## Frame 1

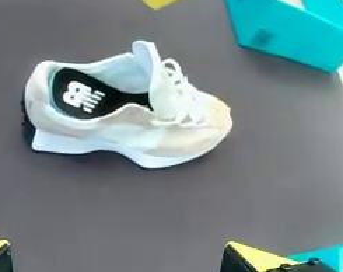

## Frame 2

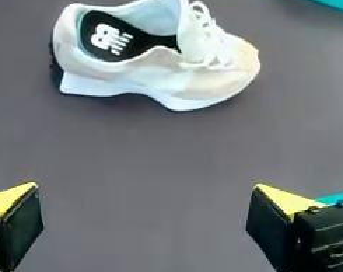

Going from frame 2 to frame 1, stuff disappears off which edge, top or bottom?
Bottom
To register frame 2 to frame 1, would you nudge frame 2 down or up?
Down
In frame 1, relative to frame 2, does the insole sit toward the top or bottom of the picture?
Bottom
